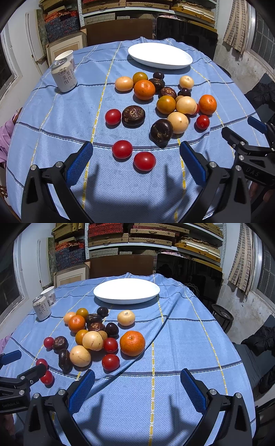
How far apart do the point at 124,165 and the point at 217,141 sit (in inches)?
7.59

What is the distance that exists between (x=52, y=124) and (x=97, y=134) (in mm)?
125

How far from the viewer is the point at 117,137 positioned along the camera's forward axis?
0.18m

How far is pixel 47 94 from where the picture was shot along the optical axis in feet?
0.85

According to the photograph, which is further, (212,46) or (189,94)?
(212,46)

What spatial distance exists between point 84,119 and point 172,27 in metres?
3.08

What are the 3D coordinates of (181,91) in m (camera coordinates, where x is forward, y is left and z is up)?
(0.224, -0.105, 0.048)

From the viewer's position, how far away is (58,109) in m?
0.22

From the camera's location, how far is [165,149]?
16.9 centimetres

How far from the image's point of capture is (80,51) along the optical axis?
0.50 metres

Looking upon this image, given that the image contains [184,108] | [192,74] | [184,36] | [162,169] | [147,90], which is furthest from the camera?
[184,36]

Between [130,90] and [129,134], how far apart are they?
117 millimetres

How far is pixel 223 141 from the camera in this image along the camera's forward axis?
0.17m

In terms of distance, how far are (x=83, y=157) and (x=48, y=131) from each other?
18.3cm

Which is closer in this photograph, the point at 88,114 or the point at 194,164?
the point at 194,164

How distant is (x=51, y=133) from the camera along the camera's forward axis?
0.18 meters

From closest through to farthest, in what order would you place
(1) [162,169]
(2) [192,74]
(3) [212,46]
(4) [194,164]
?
(4) [194,164] → (1) [162,169] → (2) [192,74] → (3) [212,46]

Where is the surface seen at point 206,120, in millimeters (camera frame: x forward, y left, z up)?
(173, -138, -15)

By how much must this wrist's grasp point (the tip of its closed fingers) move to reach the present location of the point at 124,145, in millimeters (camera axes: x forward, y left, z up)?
(20, 17, -13)

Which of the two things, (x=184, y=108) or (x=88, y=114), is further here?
(x=88, y=114)

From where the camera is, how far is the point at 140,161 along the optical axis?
0.14 meters

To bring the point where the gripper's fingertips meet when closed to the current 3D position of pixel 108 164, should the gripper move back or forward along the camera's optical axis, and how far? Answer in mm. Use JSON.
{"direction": "forward", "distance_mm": 23}

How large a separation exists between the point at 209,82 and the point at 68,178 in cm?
37.8

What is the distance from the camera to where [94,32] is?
0.95 m

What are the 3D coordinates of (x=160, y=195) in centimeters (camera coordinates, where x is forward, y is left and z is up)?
(12.0, -3.7, -12.5)

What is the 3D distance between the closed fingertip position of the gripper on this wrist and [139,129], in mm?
64

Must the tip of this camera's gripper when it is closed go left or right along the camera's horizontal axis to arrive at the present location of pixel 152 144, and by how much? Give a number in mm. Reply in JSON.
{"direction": "right", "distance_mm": 28}
